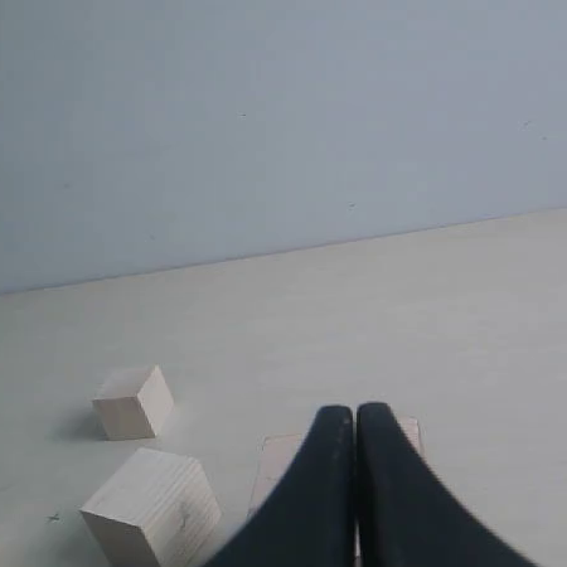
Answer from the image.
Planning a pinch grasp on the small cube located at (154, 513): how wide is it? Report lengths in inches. 2.9 inches
